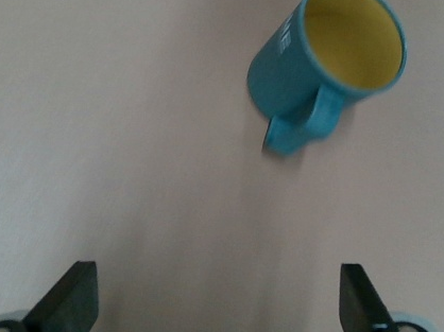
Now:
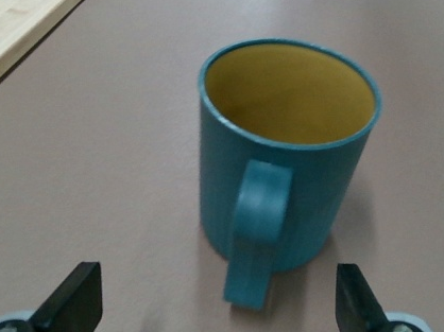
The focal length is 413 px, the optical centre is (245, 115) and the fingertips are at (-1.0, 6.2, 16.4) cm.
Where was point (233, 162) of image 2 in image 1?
[307, 83]
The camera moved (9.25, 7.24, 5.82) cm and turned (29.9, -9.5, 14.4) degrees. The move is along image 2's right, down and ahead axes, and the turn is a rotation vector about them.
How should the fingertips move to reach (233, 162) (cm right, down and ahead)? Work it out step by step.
In image 1: (307, 83)
Lens distortion: small
With the camera's turn undone = (307, 83) rotated by (-29.9, 9.5, -14.4) degrees = (408, 286)
Disparity in x = 408 - 233 = 175 px
Pixels from centre = 408 - 245 = 163 px
Depth = (focal length * move right - pixels from centre * move ahead) / disparity = (413 * 9.25 - 163 * 5.82) / 175 = (3820.25 - 948.66) / 175 = 2871.59 / 175 = 16.4 cm
Right of the camera = (x - centre x) * depth / focal length = (233 - 245) * 16.4 / 413 = -0.5 cm
Down from the camera = (y - centre y) * depth / focal length = (162 - 115) * 16.4 / 413 = 1.9 cm
From the fingertips = (right, down, depth) - fingertips = (-0.5, 1.9, 16.4) - (-1.0, 6.2, 16.4) = (0.5, -4.3, 0.0) cm
Between the fingers? no
